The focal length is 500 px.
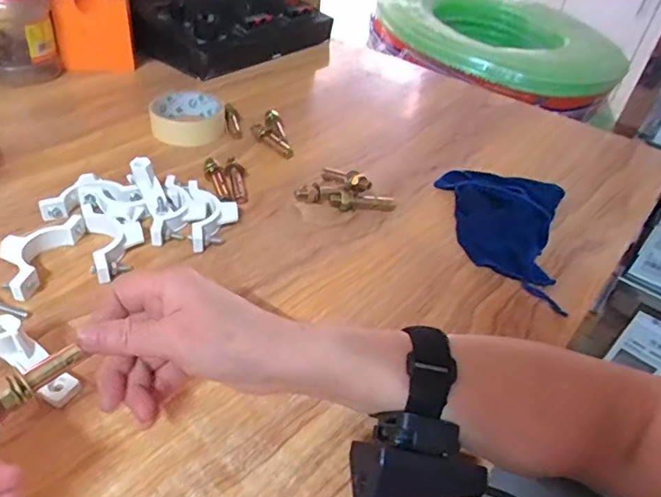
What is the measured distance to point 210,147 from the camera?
565 millimetres

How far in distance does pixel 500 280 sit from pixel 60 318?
35.7 centimetres

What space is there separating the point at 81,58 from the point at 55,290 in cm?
45.7

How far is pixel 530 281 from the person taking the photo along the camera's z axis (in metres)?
0.449

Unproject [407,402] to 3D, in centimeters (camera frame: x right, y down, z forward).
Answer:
(4.2, 8.4, 28.0)

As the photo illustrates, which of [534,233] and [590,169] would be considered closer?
[534,233]

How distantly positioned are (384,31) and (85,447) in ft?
3.094

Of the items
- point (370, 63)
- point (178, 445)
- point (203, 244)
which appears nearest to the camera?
point (178, 445)

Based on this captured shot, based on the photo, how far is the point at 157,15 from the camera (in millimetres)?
733

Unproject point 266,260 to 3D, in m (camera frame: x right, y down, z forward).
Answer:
(-0.056, 0.010, 0.435)

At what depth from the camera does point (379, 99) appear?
833 millimetres

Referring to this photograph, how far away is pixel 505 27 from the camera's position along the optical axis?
4.119ft

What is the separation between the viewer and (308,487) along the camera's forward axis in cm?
29.1

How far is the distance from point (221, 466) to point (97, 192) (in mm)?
285

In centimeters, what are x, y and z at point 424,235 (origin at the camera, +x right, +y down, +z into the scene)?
(9.0, -1.2, 49.2)

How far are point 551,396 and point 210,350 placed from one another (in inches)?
7.46

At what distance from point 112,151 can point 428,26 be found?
68.0cm

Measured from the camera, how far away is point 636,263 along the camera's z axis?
820mm

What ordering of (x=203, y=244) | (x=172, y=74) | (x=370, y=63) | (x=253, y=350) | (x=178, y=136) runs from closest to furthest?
(x=253, y=350)
(x=203, y=244)
(x=178, y=136)
(x=172, y=74)
(x=370, y=63)

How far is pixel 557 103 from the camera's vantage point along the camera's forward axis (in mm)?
957

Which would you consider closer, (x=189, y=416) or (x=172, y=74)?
(x=189, y=416)

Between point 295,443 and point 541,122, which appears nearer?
point 295,443

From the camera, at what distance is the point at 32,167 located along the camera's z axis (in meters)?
0.504
